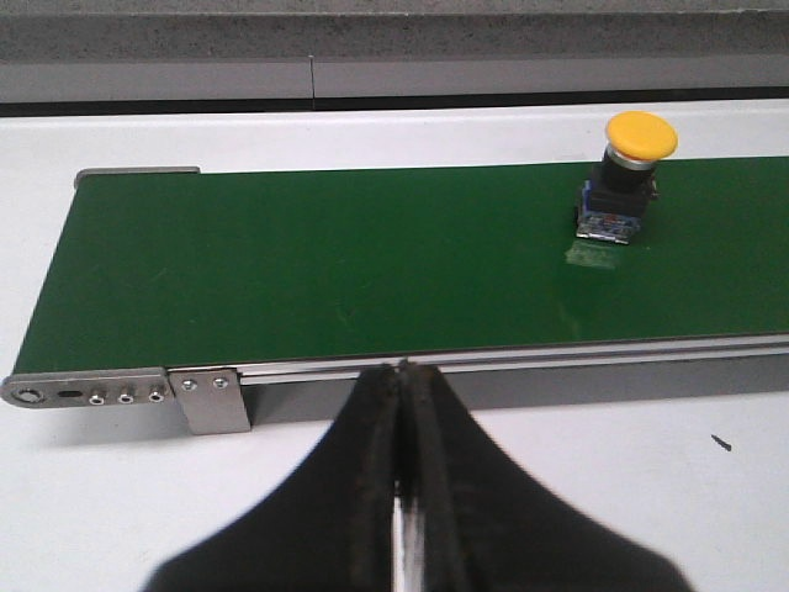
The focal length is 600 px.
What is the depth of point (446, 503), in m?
0.071
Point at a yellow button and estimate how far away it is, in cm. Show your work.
Pixel: (639, 135)
Edges: (608, 136), (677, 136)
Span in the image = 677 - 608 = 69 px
Real span ~ 3.7 cm
Depth = focal length * real span / span in the image = 600 * 3.7 / 69 = 32.2 cm
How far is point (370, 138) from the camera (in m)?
0.548
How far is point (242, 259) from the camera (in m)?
0.363
